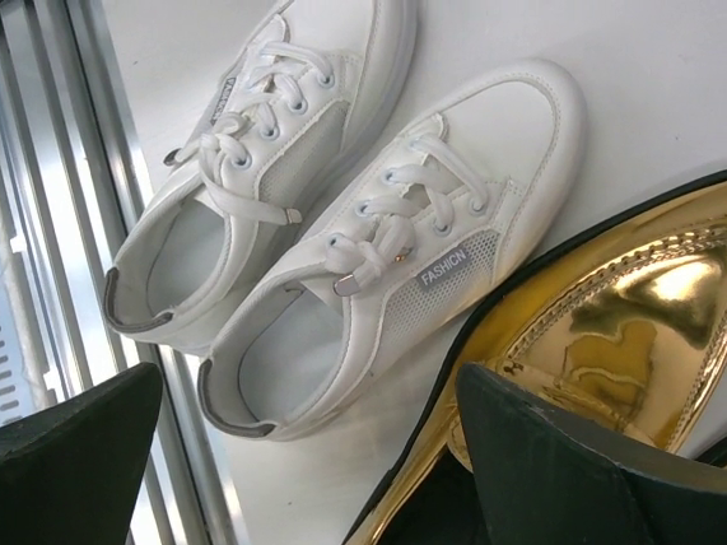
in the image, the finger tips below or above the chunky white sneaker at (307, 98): below
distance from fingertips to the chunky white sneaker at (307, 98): 14.7 centimeters
